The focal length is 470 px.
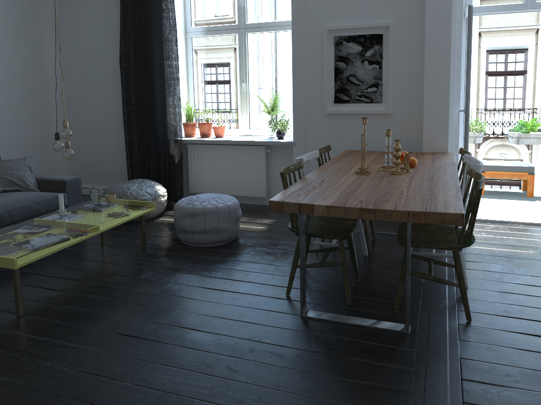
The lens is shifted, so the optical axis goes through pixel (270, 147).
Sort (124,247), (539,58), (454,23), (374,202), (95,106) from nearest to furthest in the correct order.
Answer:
(374,202)
(124,247)
(454,23)
(95,106)
(539,58)

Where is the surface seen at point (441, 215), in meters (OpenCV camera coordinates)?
(0.85, 0.34, 2.29)

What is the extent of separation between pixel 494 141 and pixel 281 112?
28.2ft

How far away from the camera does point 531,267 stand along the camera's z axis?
3.42m

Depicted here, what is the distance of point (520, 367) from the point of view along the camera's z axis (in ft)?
7.24

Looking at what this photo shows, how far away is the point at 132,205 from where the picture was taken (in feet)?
36.1

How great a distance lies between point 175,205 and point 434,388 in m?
2.69

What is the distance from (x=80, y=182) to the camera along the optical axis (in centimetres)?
477

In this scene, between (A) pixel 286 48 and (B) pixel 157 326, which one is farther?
(A) pixel 286 48

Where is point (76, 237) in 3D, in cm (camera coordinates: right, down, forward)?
(-132, 62, 317)

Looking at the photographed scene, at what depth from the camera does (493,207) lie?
4924 mm

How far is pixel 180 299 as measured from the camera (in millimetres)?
3005

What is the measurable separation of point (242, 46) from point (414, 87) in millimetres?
2150

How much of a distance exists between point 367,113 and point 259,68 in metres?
1.56

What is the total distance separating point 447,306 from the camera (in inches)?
112

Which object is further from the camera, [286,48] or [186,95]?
[186,95]

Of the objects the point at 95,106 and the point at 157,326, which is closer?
the point at 157,326

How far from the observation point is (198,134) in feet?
19.7

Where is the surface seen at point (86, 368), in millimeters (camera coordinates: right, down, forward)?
(-895, 1081, 2269)

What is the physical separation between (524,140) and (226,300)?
4478 mm

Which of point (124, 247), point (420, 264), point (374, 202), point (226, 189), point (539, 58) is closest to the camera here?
point (374, 202)

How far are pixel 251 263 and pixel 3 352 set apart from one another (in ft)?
5.61

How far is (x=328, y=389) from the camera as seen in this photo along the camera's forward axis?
6.81 ft
